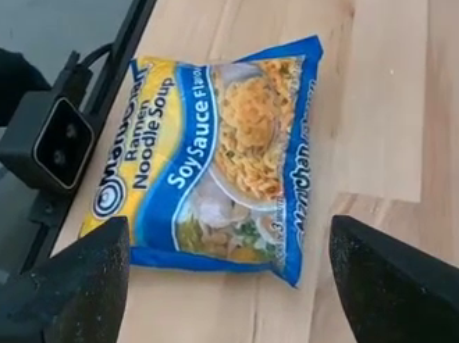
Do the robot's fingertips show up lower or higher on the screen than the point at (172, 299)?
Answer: higher
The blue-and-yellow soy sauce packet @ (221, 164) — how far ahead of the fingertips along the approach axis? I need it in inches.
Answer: ~4.5 inches
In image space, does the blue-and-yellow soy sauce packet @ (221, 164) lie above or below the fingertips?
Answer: above
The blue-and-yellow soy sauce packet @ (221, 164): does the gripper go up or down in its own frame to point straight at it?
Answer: down
